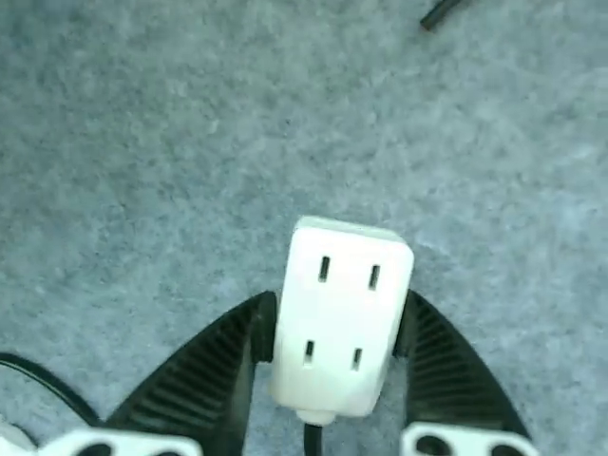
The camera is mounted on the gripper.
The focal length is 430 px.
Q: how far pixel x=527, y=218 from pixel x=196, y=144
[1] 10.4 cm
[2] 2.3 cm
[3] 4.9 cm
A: 1
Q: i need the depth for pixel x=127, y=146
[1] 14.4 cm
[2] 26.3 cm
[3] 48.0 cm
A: 1
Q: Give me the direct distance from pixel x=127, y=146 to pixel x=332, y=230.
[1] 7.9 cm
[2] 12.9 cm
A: 1
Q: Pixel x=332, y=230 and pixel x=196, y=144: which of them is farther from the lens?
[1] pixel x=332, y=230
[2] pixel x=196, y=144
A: 2
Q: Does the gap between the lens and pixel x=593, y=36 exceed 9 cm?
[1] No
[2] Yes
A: 2
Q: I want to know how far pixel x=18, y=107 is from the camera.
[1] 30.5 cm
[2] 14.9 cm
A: 2
